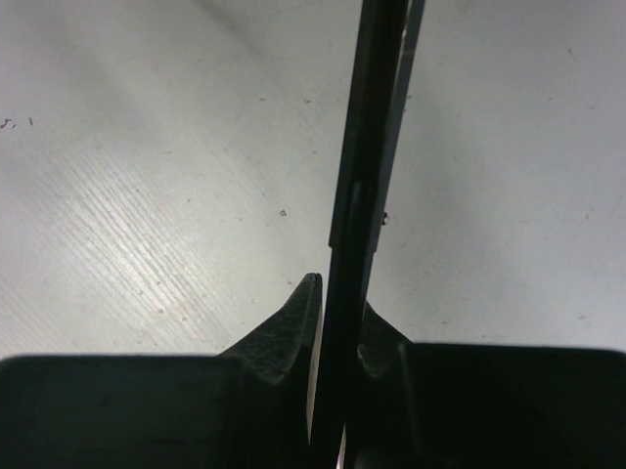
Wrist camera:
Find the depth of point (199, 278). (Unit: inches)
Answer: Maybe 12.5 in.
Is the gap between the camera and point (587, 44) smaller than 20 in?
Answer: Yes
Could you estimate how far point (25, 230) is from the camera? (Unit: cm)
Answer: About 30.6 cm from the camera.
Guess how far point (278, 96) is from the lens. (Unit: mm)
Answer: Its depth is about 317 mm.
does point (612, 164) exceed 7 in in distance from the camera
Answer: Yes
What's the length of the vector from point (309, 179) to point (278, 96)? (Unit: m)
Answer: 0.066 m
